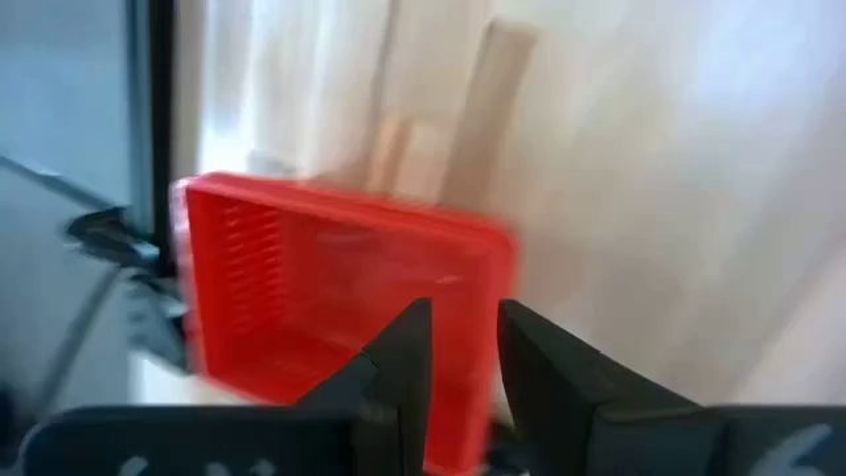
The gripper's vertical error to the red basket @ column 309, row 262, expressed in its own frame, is 5 centimetres down.
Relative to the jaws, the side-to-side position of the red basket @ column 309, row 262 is 8 centimetres to the left.
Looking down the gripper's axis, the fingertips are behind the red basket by 15 centimetres.
